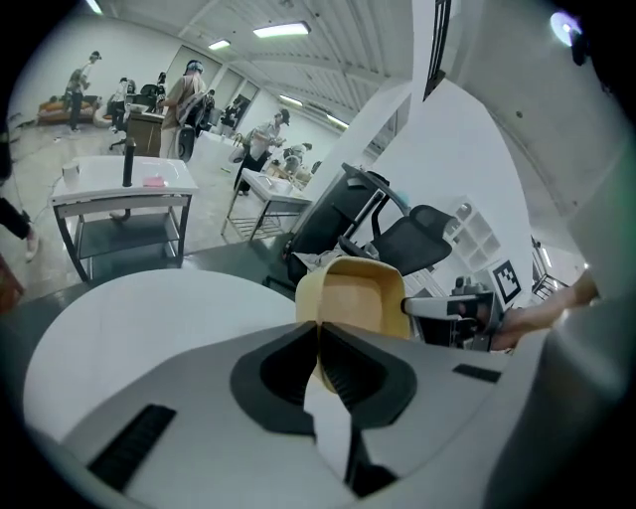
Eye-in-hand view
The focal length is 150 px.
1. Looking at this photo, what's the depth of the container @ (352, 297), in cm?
18.8 cm
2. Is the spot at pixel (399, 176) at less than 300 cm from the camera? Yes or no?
Yes
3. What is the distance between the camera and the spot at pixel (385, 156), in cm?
198.8 cm
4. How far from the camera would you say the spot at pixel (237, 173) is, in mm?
2864 mm
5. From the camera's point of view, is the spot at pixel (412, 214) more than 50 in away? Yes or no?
No
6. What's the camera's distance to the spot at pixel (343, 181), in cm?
109.1 cm
